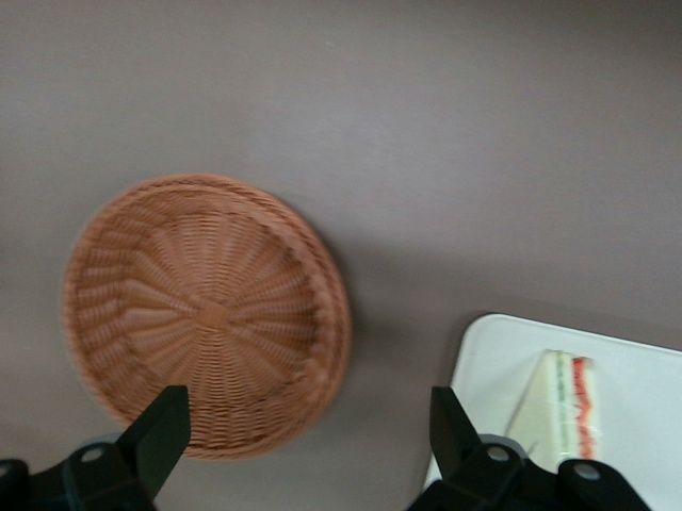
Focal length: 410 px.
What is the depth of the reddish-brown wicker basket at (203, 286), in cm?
39.9
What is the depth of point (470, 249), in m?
0.43
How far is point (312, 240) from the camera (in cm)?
37.8
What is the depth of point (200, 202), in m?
0.41
